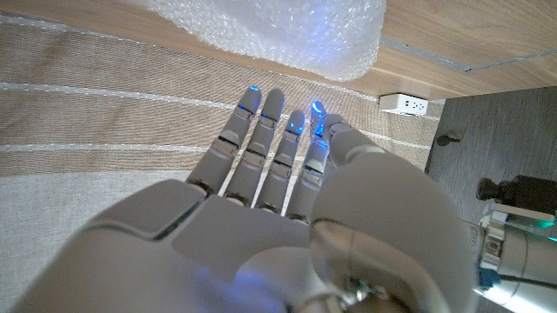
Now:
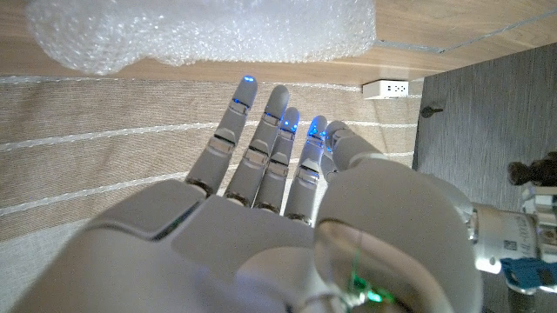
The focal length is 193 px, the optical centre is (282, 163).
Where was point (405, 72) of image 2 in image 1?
[426, 89]
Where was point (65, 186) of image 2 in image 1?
[72, 136]
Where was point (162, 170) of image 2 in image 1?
[167, 141]
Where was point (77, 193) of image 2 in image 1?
[83, 145]
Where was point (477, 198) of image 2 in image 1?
hidden
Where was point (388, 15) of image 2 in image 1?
[416, 14]
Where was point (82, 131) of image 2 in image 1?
[97, 86]
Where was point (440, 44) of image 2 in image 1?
[467, 61]
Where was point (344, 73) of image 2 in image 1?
[363, 78]
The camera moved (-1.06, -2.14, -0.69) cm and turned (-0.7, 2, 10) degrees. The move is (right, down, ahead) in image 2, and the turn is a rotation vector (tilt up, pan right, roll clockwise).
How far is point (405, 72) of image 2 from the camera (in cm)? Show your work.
Match in image 1: (426, 89)
Lens distortion: small, but non-square pixels can throw off triangulation
Estimated depth ≈ 54.9 cm
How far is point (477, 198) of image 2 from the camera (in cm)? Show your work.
Match in image 1: hidden, so can't triangulate
Estimated depth ≈ 139.6 cm
